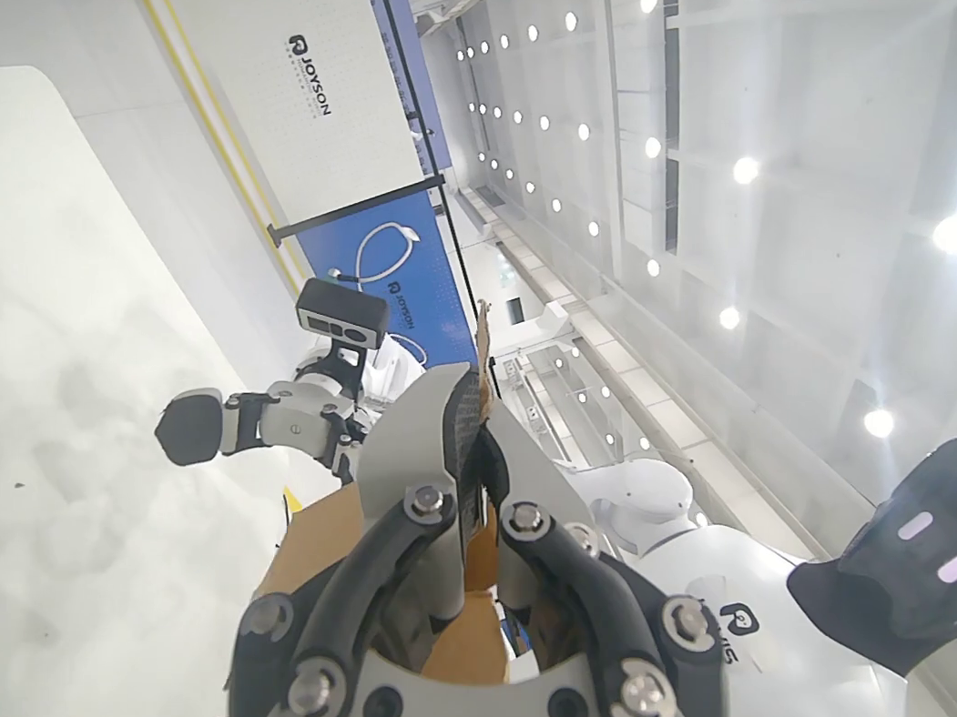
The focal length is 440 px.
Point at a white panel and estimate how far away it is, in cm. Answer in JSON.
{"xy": [287, 80], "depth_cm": 234.6}
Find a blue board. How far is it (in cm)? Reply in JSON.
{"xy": [335, 253], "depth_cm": 297.2}
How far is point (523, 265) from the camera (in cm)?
713.4
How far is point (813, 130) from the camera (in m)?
3.24
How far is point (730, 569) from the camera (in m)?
0.47
